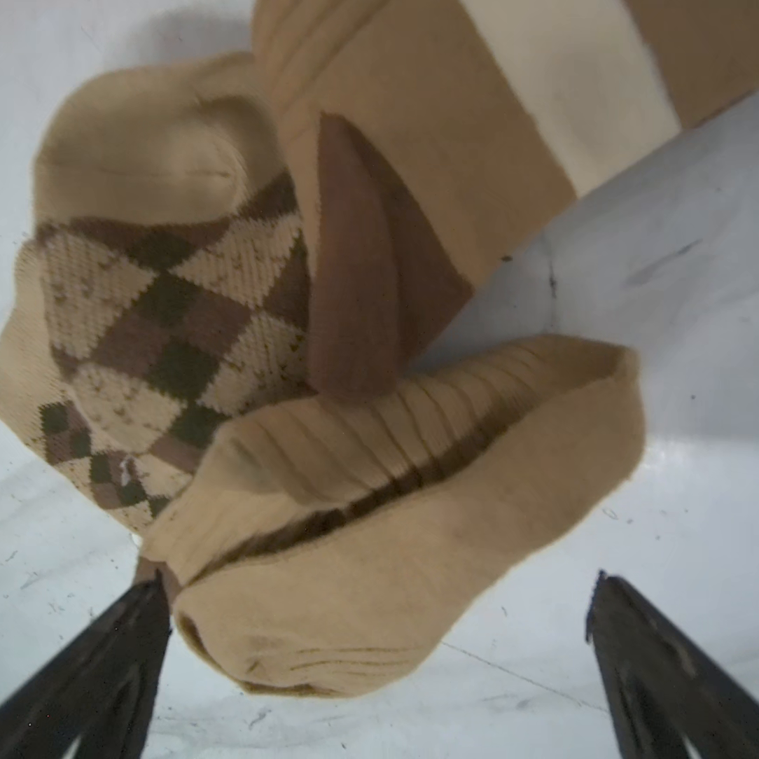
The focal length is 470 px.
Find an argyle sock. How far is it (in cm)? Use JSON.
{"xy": [158, 312], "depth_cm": 10.9}
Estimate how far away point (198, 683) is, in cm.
21.1
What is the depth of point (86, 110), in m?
0.12
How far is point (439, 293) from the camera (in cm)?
10.3
